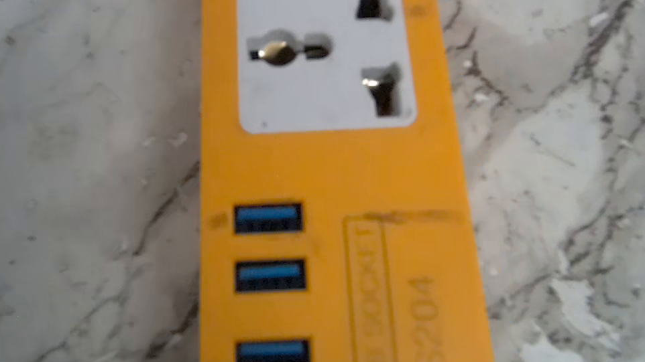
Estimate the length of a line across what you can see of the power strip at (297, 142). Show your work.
Actual size: about 4.6 cm
Endpoints: (202, 145), (457, 137)
Size in the image = sqrt((457 - 202)^2 + (145 - 137)^2) = 255 px
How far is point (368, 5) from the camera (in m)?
0.10
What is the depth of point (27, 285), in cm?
10.7
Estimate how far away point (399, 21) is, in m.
0.09
